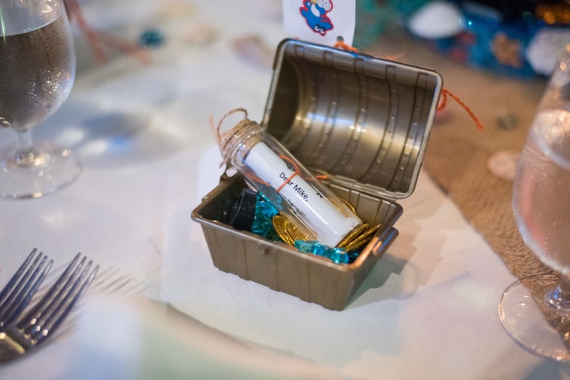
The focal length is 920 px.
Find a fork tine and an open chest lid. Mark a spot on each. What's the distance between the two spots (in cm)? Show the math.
Fork tine: at (57, 301), depth ~ 43.3 cm
Open chest lid: at (352, 115), depth ~ 50.6 cm
Gap across the image ~ 17.1 cm
Depth gap = 50.6 - 43.3 = 7.3 cm
Total distance = sqrt(gap across the image**2 + depth gap**2) = sqrt(17.1**2 + 7.3**2) = 18.6 cm
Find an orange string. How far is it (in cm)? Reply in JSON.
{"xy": [460, 103], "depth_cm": 47.0}
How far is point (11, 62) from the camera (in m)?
0.469
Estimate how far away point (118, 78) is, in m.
0.610
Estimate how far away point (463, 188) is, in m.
0.519
